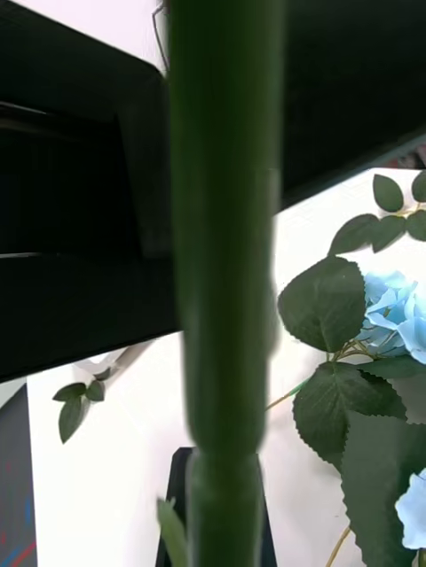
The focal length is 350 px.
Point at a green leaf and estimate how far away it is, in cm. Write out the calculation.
Location: (328, 304)
Edges: (289, 332), (363, 282)
Size in the image = √((363 - 289)² + (332 - 282)²) = 89 px
True size ≈ 8.4 cm
Depth = focal length × true size / size in the image = 350 × 8.4 / 89 = 33.0 cm
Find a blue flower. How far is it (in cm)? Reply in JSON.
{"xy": [412, 508], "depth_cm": 18.1}
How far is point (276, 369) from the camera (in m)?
0.413
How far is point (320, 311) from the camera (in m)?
0.322
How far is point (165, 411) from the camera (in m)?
0.478
